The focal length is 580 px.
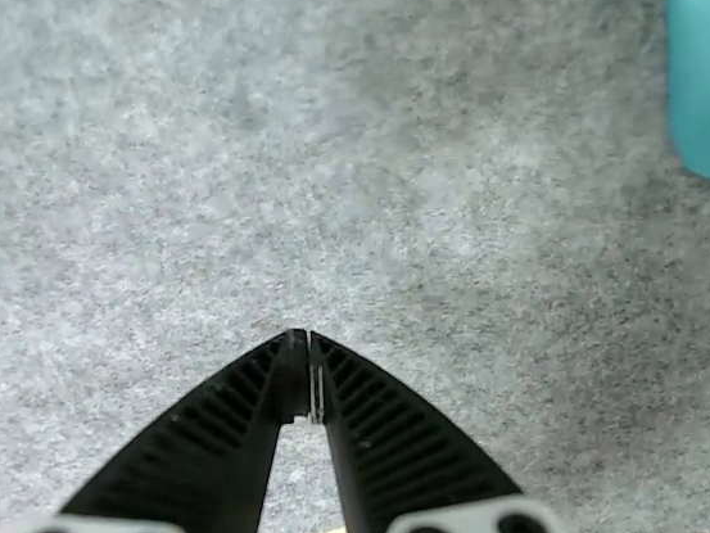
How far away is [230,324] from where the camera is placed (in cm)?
18.9

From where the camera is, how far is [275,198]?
0.17 m

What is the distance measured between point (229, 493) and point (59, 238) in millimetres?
119

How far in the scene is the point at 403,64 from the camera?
0.499ft

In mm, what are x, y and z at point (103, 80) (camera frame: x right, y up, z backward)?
(-66, 49, -150)

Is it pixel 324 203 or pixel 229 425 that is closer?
pixel 229 425

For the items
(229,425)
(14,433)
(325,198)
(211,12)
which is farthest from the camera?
(14,433)

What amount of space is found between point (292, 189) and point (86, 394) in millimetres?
106

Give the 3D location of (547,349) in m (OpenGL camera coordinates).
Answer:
(0.064, -0.028, -0.198)

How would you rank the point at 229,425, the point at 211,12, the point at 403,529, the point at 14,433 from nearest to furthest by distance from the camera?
the point at 403,529, the point at 229,425, the point at 211,12, the point at 14,433

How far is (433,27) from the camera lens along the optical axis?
0.15 meters

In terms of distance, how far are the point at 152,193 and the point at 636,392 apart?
173mm

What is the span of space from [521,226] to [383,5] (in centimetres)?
7.5

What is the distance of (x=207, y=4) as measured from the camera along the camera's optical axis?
0.14m

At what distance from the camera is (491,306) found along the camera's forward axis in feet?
0.62

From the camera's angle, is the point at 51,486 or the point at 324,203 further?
the point at 51,486

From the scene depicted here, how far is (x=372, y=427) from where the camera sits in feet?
0.33

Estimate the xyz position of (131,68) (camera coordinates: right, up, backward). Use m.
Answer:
(-0.058, 0.051, -0.149)

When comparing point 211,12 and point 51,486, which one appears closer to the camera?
point 211,12

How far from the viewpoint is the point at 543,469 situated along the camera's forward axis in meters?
0.23

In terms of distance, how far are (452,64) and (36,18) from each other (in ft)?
0.35

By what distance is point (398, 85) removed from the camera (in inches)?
6.08

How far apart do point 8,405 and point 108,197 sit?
0.306ft
